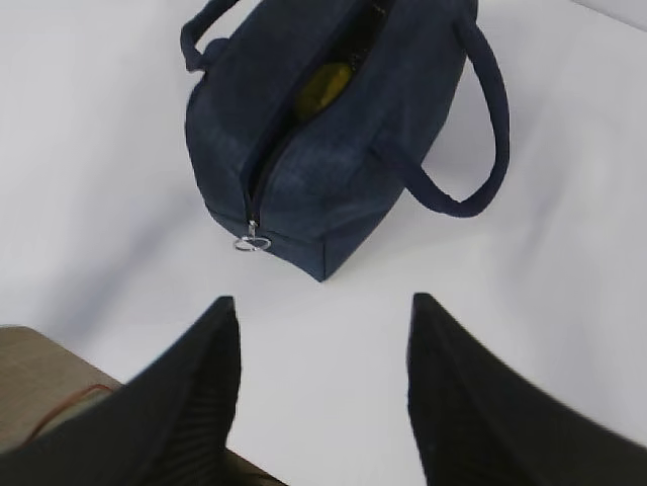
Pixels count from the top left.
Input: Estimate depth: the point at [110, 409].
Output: 7.3 centimetres
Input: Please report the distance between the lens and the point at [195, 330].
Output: 9.8 centimetres
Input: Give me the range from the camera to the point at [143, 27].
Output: 55.3 centimetres
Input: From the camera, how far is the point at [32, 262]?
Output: 46.7 centimetres
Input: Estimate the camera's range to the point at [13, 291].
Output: 45.9 centimetres
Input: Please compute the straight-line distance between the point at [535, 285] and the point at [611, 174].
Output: 13.9 centimetres
